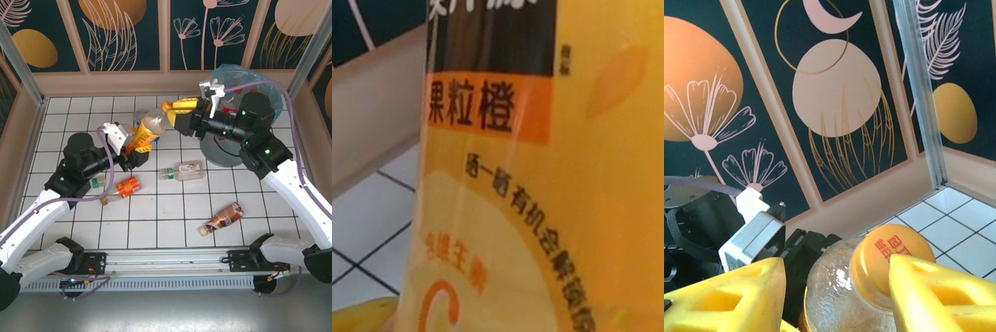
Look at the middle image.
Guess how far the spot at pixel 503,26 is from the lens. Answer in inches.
About 2.4 in from the camera.
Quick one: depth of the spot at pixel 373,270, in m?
The spot at pixel 373,270 sits about 0.559 m away.
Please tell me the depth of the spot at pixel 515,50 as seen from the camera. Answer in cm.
The depth is 6.0 cm.
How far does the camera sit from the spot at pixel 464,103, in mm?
The spot at pixel 464,103 sits about 66 mm away.
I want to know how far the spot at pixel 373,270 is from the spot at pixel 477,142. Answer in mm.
approx 515 mm
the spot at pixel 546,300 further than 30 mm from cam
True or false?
true
